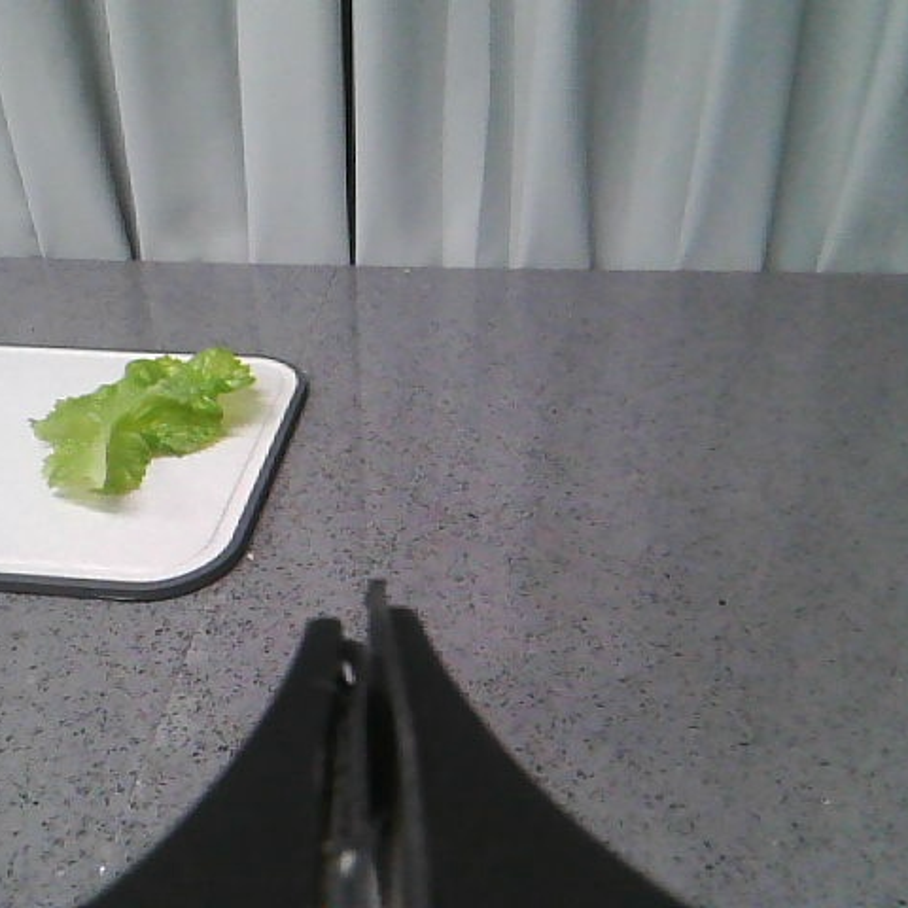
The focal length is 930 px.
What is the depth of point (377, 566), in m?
0.459
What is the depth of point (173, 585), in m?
0.441
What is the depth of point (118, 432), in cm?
53.4
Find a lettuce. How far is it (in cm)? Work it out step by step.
Position in the image: (106, 434)
Edge pixels: (44, 473), (244, 365)
Size in pixels = √((244 - 44)² + (473 - 365)²) = 227 px
Real size ≈ 13.6 cm
Distance = focal length × real size / size in pixels = 930 × 13.6 / 227 = 55.7 cm
